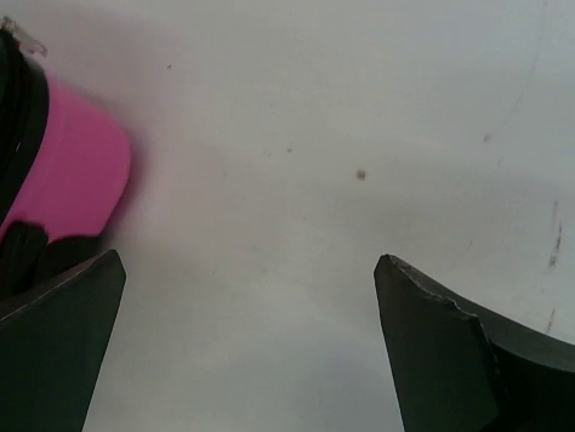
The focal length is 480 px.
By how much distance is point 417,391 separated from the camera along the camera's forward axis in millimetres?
115

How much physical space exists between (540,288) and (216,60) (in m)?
0.28

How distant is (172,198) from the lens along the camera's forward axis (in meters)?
0.36

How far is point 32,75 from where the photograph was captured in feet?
0.86

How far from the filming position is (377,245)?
0.28 metres

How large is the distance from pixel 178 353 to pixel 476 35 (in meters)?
0.28

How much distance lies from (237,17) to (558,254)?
288mm

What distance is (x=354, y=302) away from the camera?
27.5 centimetres

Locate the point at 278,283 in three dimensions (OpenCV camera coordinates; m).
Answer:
(-0.006, 0.042, 0.301)

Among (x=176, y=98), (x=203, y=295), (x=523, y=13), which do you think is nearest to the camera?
(x=523, y=13)

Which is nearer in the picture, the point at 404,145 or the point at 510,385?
the point at 510,385

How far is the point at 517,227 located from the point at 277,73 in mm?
194

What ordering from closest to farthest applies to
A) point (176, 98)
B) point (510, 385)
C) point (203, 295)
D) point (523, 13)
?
point (510, 385)
point (523, 13)
point (203, 295)
point (176, 98)

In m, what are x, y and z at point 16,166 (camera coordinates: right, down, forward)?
(-0.151, -0.027, 0.258)

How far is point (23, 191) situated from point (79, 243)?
67 mm

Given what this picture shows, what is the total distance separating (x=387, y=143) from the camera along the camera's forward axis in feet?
0.96

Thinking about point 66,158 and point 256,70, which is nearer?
point 66,158

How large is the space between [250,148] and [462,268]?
165 mm

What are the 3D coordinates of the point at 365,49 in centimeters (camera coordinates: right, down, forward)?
(5.2, -11.1, 31.7)

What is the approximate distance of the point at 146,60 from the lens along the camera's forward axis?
16.50 inches

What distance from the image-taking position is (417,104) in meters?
0.29

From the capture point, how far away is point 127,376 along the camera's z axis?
1.098 feet
